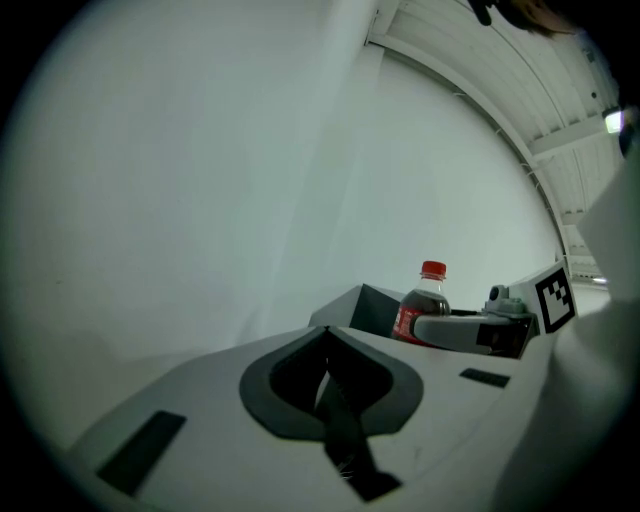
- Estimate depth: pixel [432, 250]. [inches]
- 24.6 in
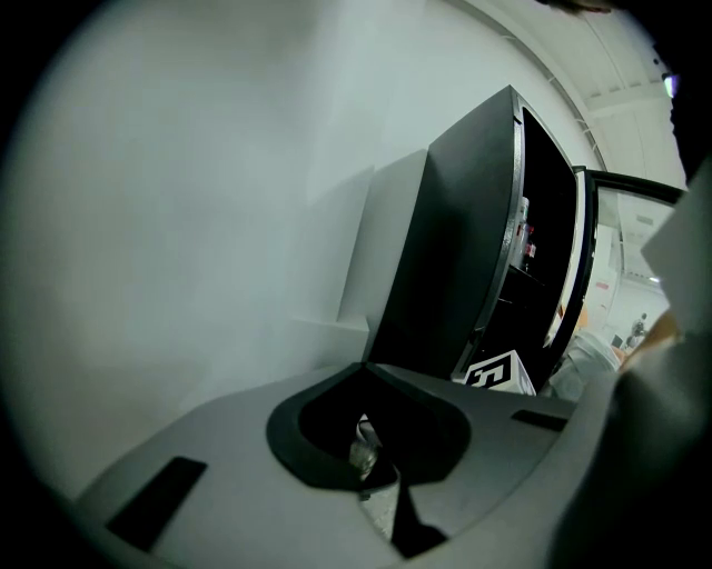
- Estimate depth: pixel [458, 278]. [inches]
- 11.7 in
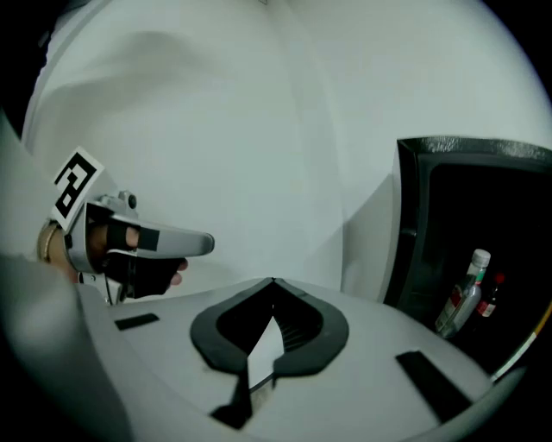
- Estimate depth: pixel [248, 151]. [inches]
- 14.3 in
